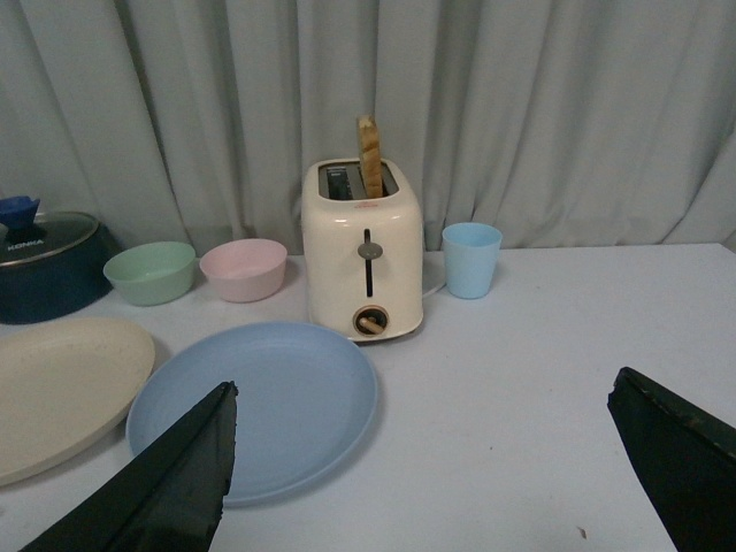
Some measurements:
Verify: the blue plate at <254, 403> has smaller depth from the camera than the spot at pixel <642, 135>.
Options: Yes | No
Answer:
Yes
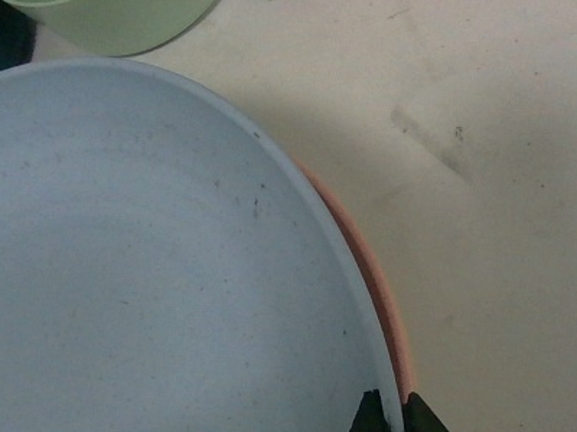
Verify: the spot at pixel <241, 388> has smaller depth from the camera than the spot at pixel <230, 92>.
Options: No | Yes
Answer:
Yes
